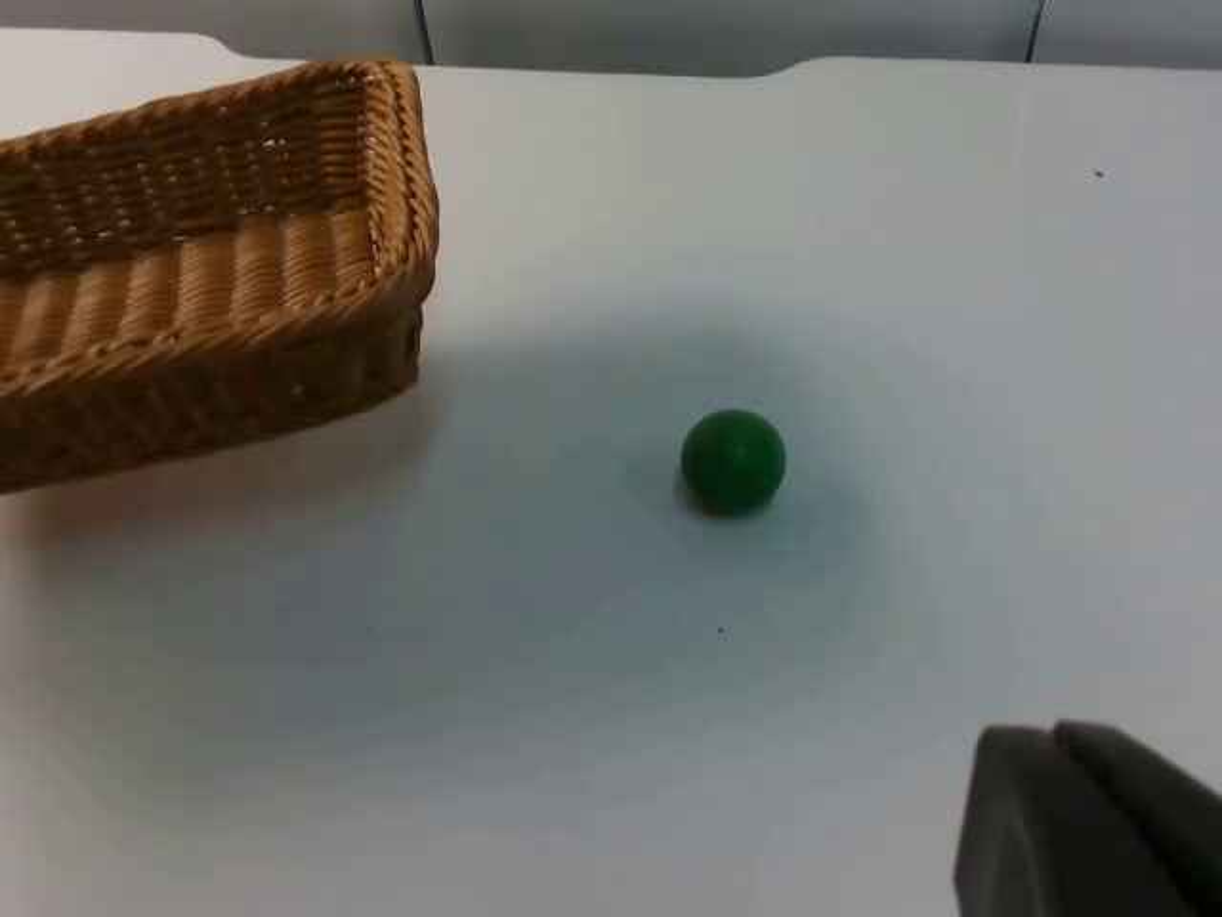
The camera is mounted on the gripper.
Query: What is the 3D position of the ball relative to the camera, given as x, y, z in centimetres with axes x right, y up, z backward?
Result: (5.1, 1.2, -47.7)
